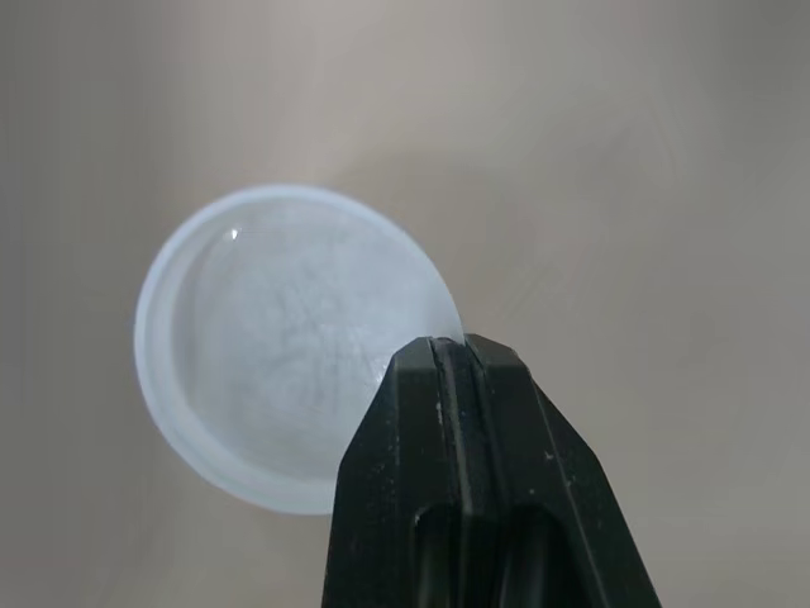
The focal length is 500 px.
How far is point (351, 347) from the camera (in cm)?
11.2
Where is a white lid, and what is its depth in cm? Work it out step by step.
Location: (280, 300)
Opposite edges: (185, 457), (375, 212)
Span in pixels = √((375 - 185)² + (457 - 212)²) = 310 px
True span ≈ 6.6 cm
Distance from the camera = focal length × true span / span in pixels = 500 × 6.6 / 310 = 10.6 cm
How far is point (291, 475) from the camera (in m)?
0.108
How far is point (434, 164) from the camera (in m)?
0.115
